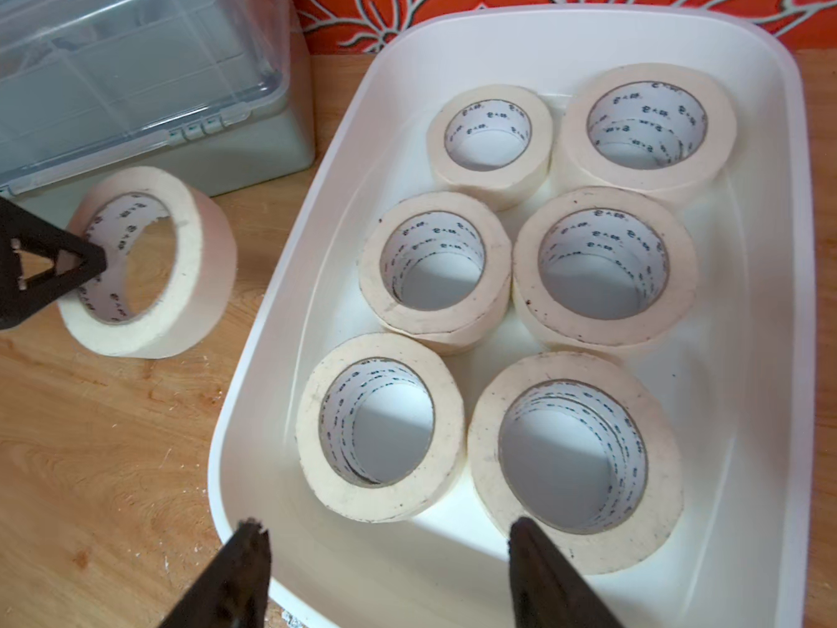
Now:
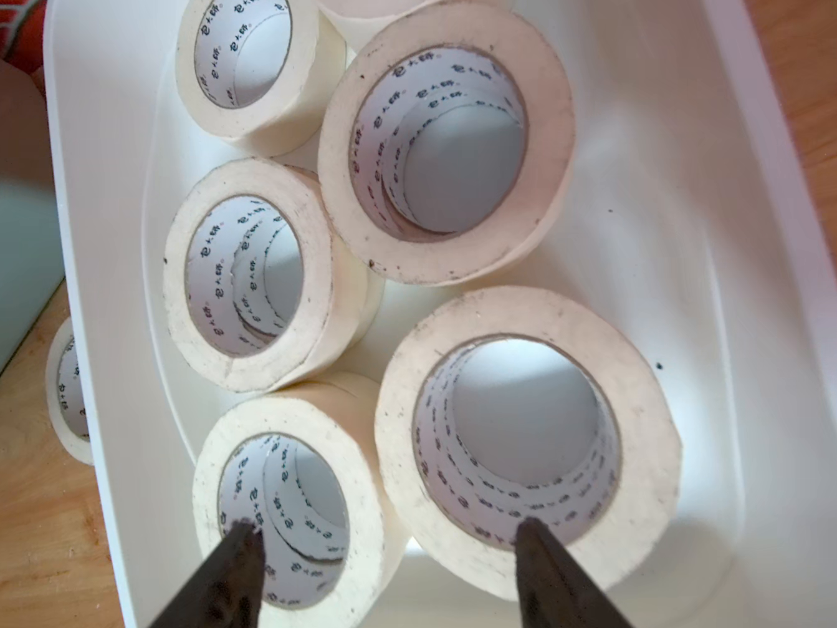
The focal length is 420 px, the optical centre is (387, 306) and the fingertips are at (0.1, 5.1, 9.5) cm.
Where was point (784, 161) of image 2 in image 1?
[805, 407]
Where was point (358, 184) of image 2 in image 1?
[539, 256]
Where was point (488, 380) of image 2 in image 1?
[539, 430]
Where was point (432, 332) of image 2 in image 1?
[550, 362]
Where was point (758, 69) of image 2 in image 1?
[810, 349]
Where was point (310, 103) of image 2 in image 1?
[511, 194]
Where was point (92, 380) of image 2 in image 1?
[289, 262]
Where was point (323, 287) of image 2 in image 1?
[489, 297]
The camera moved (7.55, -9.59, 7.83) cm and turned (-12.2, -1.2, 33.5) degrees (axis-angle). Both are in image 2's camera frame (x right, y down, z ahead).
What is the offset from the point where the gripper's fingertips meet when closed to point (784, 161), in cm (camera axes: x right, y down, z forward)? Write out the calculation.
Match in image 1: (805, 407)
Lens distortion: small, but non-square pixels can throw off triangulation
Depth ≈ 12.5 cm
Right of the camera ≈ 11.9 cm
Down from the camera ≈ -4.0 cm
From the fingertips = (right, down, depth) - fingertips = (11.9, -4.0, 12.5) - (0.1, 5.1, 9.5) = (11.8, -9.1, 3.0) cm
Between the fingers? no
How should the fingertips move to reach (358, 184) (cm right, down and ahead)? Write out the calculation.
Match in image 1: (539, 256)
Lens distortion: small
Corrected for the turn = (539, 256) rotated by (12.2, 1.2, -33.5) degrees = (476, 79)
Shift in x = 476 - 358 = 118 px
Pixels from centre = 476 - 387 = 89 px
Depth = (focal length × move right - pixels from centre × move ahead) / shift = (420 × 7.55 - 89 × 7.83) / 118 = (3171 - 696.87) / 118 = 2474.13 / 118 = 21.0 cm
Right of the camera ≈ -1.4 cm
Down from the camera ≈ -5.7 cm
From the fingertips = (right, down, depth) - fingertips = (-1.4, -5.7, 21.0) - (0.1, 5.1, 9.5) = (-1.5, -10.8, 11.5) cm
Between the fingers? no
